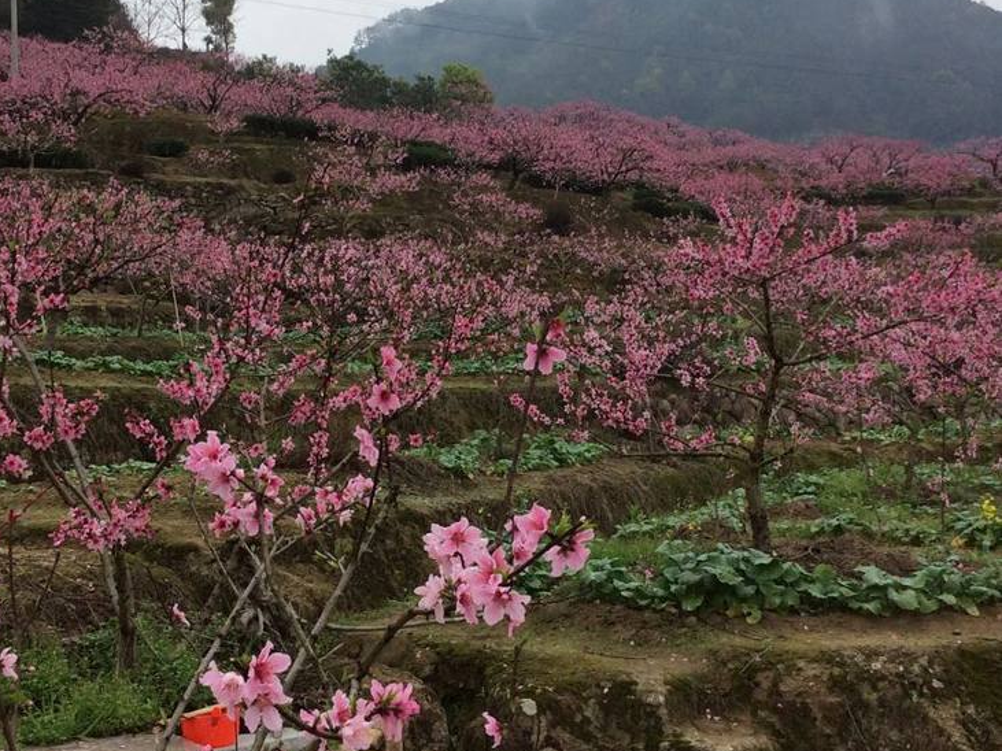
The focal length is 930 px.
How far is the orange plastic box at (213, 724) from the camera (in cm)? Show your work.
Endpoints: (179, 727), (239, 727)
True span ≈ 29.1 cm
Span in the image = 239 − 179 = 60 px
Distance = focal length × true span / span in the image = 930 × 29.1 / 60 = 451.1 cm
